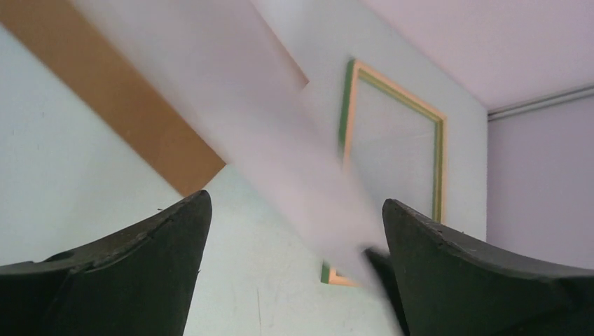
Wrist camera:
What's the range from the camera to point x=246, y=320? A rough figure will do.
17 inches.

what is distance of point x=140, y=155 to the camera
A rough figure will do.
15 inches.

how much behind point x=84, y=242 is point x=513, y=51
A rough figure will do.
15 inches.

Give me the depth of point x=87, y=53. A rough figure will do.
14 inches.

